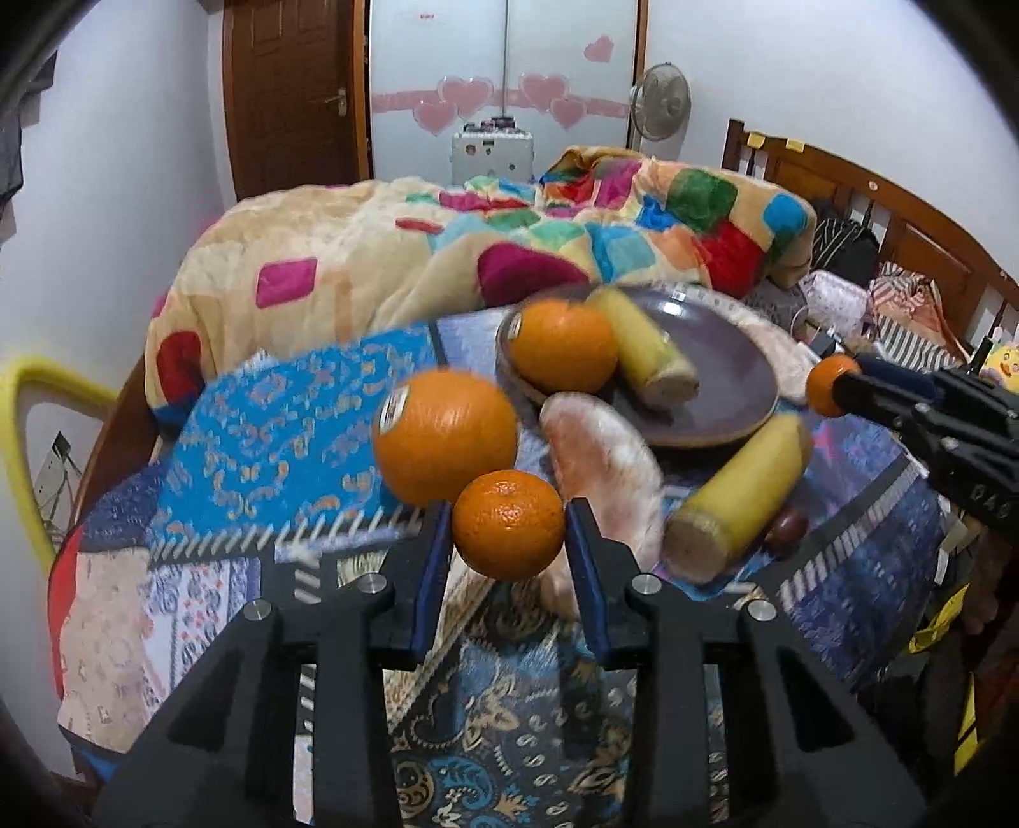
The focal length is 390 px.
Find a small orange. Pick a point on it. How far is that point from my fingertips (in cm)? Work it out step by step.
Where the fingertips would meet: at (510, 512), depth ~ 13.1 cm
Small orange: at (508, 529), depth ~ 10.5 cm
Ahead = object depth - fingertip depth = 10.5 - 13.1 = -2.6 cm
Right of the fingertips ~ 0.0 cm
Down from the fingertips ~ -0.2 cm
Total distance = sqrt(ahead**2 + right**2 + down**2) = sqrt((-2.6)**2 + 0.0**2 + (-0.2)**2) = 2.6 cm
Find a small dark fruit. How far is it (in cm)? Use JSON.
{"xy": [787, 529], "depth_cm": 14.2}
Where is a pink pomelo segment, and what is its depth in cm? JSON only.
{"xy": [605, 459], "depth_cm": 15.9}
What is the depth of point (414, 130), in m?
1.536
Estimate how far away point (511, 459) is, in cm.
17.0
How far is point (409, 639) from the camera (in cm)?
6.3
